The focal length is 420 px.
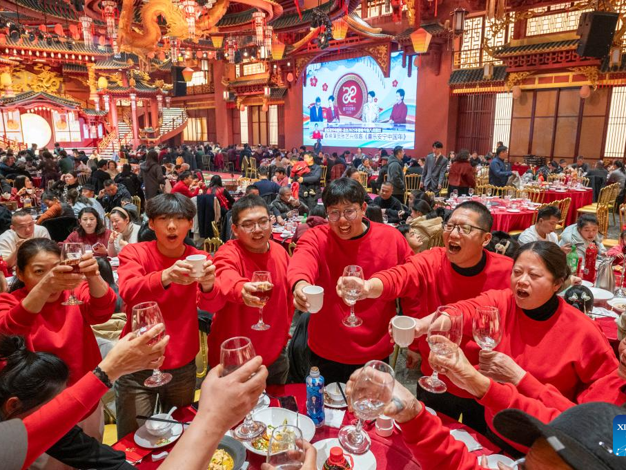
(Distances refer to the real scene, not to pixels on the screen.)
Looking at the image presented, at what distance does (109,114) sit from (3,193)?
18.1 m

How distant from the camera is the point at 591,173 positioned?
9.59 meters

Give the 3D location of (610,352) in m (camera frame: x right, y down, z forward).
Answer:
(1.13, 0.45, 1.59)

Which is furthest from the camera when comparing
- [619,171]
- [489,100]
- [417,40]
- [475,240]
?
[489,100]

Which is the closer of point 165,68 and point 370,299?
point 370,299

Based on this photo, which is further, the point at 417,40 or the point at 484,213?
the point at 417,40

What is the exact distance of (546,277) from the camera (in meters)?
1.65

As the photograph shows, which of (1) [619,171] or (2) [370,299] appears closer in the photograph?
(2) [370,299]

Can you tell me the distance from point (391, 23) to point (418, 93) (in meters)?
2.56

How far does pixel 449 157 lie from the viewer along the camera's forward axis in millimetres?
12829

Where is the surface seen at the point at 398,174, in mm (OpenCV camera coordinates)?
(1568, -1105, 7703)

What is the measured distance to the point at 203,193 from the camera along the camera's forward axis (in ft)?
21.7

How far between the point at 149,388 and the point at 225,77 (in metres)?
21.0

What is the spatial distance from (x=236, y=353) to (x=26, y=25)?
748 inches

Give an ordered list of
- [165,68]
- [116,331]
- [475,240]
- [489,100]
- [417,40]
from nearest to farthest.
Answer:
[475,240] → [116,331] → [417,40] → [489,100] → [165,68]

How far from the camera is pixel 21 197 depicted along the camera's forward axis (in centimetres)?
741

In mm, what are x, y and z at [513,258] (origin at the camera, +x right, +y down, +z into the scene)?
(891, 103, 1863)

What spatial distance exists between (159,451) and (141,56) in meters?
12.0

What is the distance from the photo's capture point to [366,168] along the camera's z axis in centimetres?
1188

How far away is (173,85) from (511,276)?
26.5 meters

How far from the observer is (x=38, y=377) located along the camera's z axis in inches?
56.7

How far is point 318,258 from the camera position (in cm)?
223

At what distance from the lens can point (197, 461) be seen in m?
0.93
